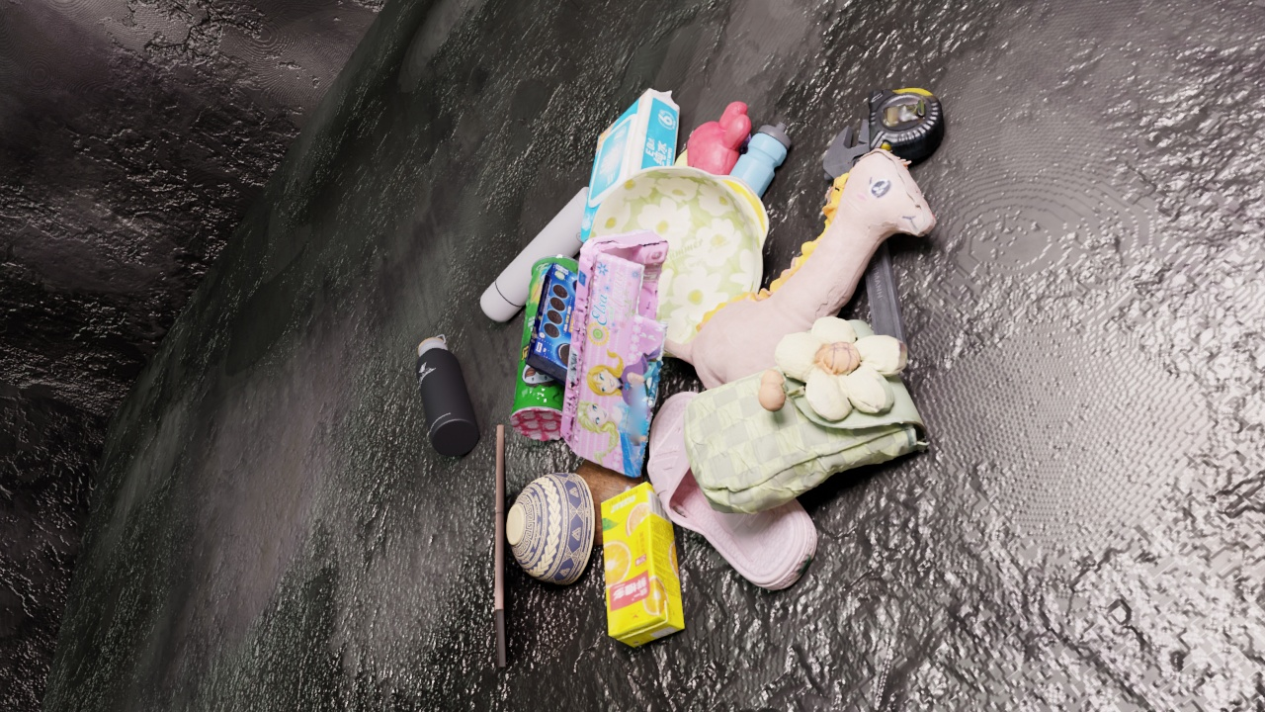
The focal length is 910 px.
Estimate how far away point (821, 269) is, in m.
0.77
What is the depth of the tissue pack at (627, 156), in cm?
109.9
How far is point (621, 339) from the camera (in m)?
0.81
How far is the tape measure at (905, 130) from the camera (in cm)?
79.4
